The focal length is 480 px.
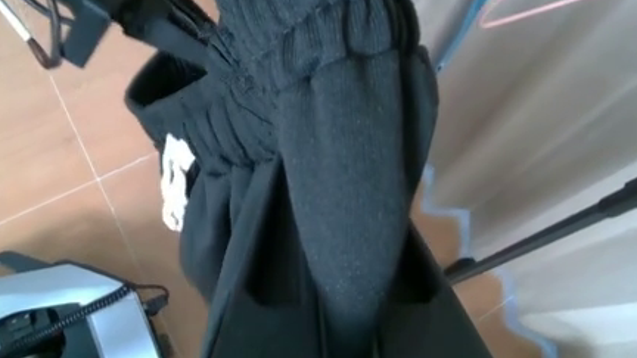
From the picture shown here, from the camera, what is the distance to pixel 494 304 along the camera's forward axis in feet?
4.33

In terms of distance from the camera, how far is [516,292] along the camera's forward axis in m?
1.30

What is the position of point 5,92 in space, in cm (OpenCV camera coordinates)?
(-89.3, -24.8, 128.1)

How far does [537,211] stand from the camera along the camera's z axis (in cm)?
106.0

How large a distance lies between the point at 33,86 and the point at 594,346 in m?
1.59

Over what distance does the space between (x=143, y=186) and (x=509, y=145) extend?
914 millimetres

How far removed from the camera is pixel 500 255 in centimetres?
83.7

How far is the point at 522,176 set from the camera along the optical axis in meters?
1.11

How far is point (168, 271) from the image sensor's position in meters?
1.20

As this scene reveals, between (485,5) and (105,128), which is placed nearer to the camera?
(485,5)

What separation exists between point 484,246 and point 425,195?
220 millimetres

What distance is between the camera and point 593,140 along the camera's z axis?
0.89 meters

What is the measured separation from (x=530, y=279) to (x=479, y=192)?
0.26 metres

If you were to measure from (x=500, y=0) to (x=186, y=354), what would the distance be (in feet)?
3.34

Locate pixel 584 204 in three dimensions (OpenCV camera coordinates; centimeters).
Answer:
(49.0, 4.6, 90.9)

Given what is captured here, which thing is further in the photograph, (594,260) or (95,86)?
(95,86)

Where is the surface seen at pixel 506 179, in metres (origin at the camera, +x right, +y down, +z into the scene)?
(0.446, 0.000, 1.167)

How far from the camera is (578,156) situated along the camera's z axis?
933 millimetres

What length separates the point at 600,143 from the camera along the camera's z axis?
0.87 meters

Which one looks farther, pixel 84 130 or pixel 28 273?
pixel 84 130

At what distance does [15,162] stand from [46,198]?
0.452 feet
